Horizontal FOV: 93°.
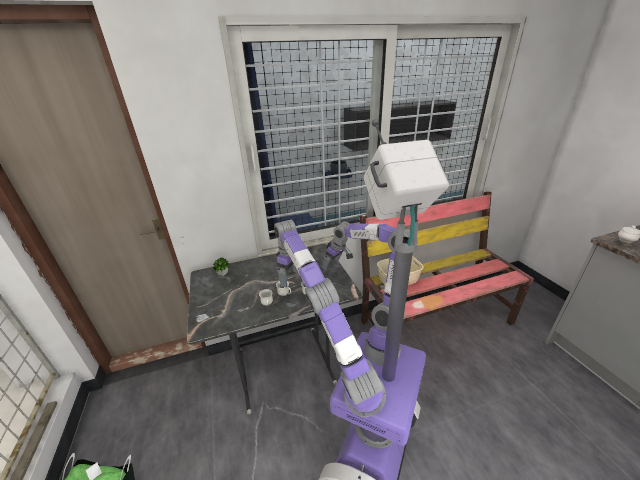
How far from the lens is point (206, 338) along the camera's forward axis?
4.659 feet

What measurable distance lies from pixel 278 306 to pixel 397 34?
64.50 inches

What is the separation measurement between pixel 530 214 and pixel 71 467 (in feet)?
12.217

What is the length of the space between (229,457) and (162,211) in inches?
55.32

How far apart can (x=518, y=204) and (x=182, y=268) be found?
270.4cm

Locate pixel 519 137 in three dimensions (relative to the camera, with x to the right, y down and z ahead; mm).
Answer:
(1487, -764, 2253)

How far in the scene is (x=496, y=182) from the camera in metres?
2.394

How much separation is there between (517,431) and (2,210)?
9.790ft

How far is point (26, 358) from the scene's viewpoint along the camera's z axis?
179.3cm

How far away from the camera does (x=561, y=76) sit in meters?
2.116

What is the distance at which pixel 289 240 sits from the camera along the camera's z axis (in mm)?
1086

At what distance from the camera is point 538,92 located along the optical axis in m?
2.117

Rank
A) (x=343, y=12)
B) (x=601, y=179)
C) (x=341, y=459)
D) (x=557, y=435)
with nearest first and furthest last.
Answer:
(x=341, y=459), (x=343, y=12), (x=557, y=435), (x=601, y=179)

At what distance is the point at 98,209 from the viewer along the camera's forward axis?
5.623 feet

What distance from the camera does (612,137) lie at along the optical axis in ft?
6.874

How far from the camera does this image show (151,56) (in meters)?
1.342

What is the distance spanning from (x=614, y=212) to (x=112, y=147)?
10.732ft

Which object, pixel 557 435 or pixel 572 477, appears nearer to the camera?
pixel 572 477

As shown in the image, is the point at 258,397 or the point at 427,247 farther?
the point at 427,247

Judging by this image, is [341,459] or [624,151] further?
[624,151]

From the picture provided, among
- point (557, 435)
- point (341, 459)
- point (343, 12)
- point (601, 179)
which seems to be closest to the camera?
point (341, 459)

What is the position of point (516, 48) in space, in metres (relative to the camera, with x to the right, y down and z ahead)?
(1.242, -1.211, 1.911)

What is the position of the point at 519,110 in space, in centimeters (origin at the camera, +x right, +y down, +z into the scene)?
(141.0, -91.5, 213.6)
